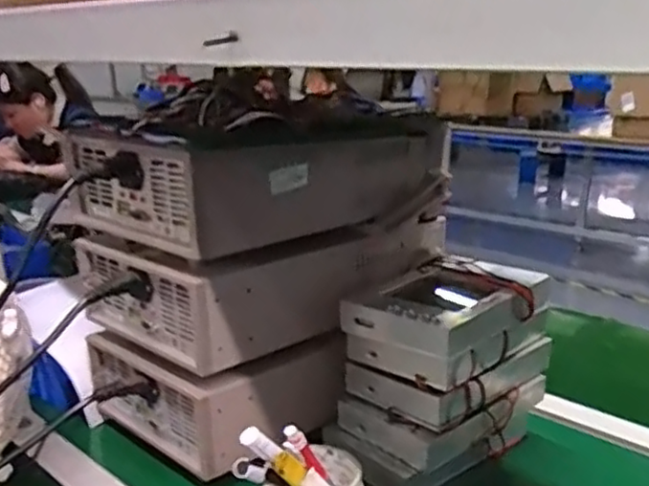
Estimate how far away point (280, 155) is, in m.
0.661
